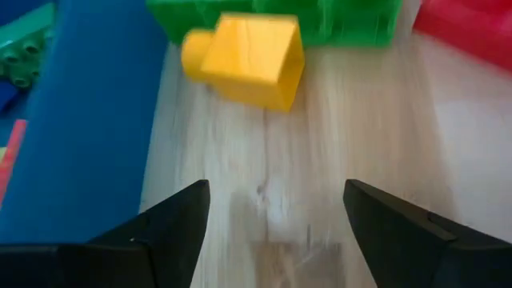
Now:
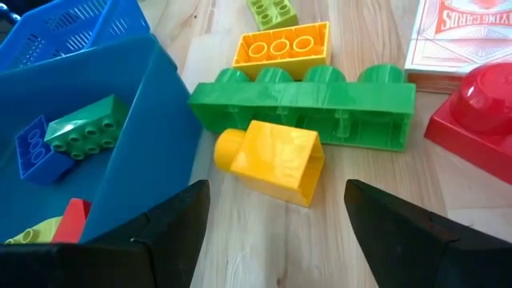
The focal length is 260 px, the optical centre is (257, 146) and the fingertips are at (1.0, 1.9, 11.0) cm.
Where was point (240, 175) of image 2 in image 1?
[212, 79]
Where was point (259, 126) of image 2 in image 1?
[231, 20]
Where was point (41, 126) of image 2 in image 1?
out of view
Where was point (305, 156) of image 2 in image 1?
[284, 51]
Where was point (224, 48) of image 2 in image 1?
out of view
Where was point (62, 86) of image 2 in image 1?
out of view
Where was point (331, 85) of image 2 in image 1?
out of view
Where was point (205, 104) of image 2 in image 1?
[167, 4]
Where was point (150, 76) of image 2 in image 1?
out of view
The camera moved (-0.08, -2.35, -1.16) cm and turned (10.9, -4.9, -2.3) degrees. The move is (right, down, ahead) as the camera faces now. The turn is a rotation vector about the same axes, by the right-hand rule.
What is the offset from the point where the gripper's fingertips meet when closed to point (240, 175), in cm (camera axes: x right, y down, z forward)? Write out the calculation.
Match in image 1: (212, 79)
Lens distortion: small
Without the rotation = (212, 79) rotated by (-10.9, 4.9, 2.3) degrees = (237, 129)
Parallax in y = 129 - 175 = -46 px
Pixels from centre = 129 - 146 = -17 px
Depth = (focal length * move down - pixels from centre * move ahead) / parallax = (260 * (-2.35) - (-17) * (-1.16)) / (-46) = (-611 - 19.72) / (-46) = -630.72 / (-46) = 13.7 cm
Right of the camera = (x - centre x) * depth / focal length = (240 - 257) * 13.7 / 260 = -0.9 cm
Down from the camera = (y - centre y) * depth / focal length = (175 - 146) * 13.7 / 260 = 1.5 cm
Offset = (right, down, depth) - fingertips = (-0.9, 1.5, 13.7) - (1.0, 1.9, 11.0) = (-1.9, -0.4, 2.7) cm
Is that point where the fingertips would close? no
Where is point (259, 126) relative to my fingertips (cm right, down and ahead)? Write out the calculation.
Match in image 1: (231, 20)
Lens distortion: small
Without the rotation = (231, 20) rotated by (-10.9, 4.9, 2.3) degrees = (258, 76)
Parallax in y = 76 - 126 = -50 px
Pixels from centre = 76 - 146 = -70 px
Depth = (focal length * move down - pixels from centre * move ahead) / parallax = (260 * (-2.35) - (-70) * (-1.16)) / (-50) = (-611 - 81.2) / (-50) = -692.2 / (-50) = 13.8 cm
Right of the camera = (x - centre x) * depth / focal length = (259 - 257) * 13.8 / 260 = 0.1 cm
Down from the camera = (y - centre y) * depth / focal length = (126 - 146) * 13.8 / 260 = -1.1 cm
Offset = (right, down, depth) - fingertips = (0.1, -1.1, 13.8) - (1.0, 1.9, 11.0) = (-0.9, -3.0, 2.8) cm
Is that point where the fingertips would close? no
